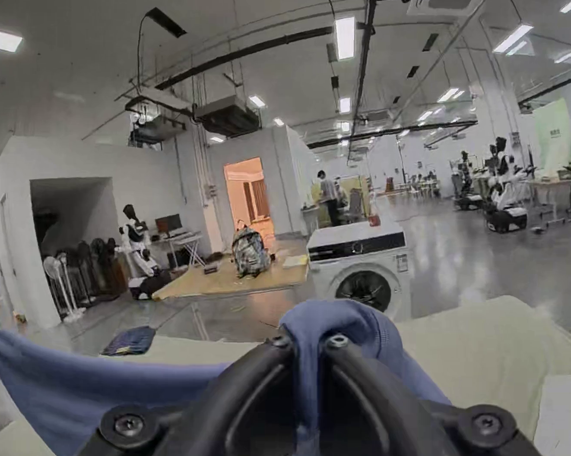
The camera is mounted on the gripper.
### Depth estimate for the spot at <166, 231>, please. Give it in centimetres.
about 531.6 cm

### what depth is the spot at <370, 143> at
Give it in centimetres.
about 723.5 cm

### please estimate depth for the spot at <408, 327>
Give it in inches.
about 32.9 in

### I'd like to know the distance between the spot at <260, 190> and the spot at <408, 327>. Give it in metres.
about 6.381 m

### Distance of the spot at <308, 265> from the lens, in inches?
about 57.2 in

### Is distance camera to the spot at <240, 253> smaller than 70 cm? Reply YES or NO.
NO

